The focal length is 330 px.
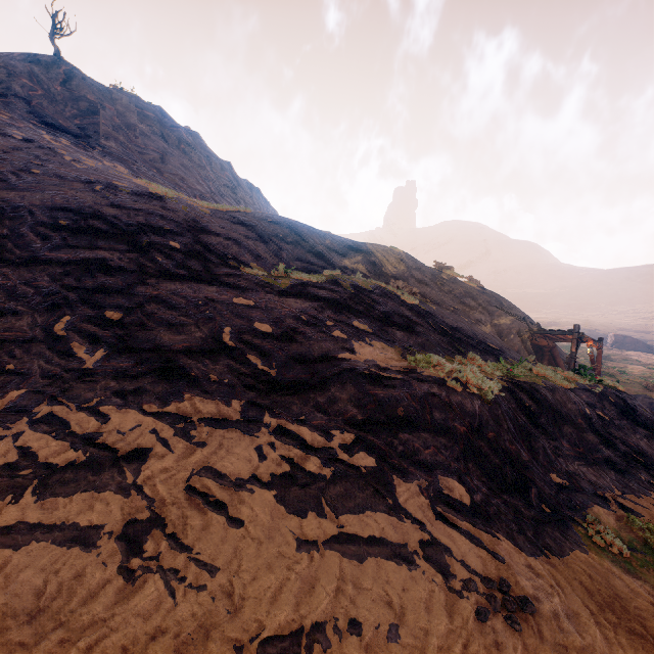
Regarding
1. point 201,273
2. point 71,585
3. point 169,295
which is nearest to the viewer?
point 71,585

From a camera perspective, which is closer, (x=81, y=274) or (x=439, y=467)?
(x=439, y=467)

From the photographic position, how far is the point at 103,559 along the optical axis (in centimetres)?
277

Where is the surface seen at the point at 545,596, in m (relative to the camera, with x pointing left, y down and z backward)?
(-2.32, 2.86, -3.47)

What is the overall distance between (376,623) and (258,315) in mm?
5870

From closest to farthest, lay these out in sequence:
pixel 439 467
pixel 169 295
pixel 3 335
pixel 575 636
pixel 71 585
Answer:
pixel 71 585 < pixel 575 636 < pixel 439 467 < pixel 3 335 < pixel 169 295

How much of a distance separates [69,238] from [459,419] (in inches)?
411

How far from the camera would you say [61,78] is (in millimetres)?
23625

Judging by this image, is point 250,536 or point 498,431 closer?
point 250,536

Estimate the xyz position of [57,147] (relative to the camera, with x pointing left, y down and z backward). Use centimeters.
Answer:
(1284, -855, -1559)

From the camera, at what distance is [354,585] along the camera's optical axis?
301 centimetres

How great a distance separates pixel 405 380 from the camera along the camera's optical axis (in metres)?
5.93

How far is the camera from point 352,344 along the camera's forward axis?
7.36 m

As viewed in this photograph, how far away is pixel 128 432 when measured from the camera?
4219 millimetres

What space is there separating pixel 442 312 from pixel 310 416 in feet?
31.7

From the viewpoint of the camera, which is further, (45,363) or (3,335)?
(3,335)

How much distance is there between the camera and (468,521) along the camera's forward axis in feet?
13.7

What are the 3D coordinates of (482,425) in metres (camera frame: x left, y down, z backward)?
(-2.66, 1.69, -5.59)

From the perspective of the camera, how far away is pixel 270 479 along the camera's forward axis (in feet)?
12.7

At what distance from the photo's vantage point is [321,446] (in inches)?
182

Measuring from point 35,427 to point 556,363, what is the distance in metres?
23.7

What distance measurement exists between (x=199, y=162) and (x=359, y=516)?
1335 inches

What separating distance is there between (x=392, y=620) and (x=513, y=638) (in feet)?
3.78
